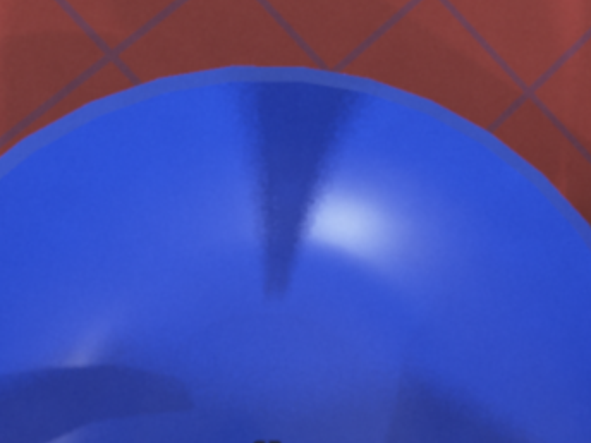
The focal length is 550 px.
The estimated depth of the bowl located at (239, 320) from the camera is fourteen centimetres.
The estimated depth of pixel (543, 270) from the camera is twelve centimetres.
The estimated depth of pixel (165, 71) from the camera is fifteen centimetres.
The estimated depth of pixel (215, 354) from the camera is thirteen centimetres.
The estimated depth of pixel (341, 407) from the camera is fourteen centimetres.
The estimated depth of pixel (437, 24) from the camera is seventeen centimetres.
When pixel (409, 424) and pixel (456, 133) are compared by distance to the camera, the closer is pixel (456, 133).
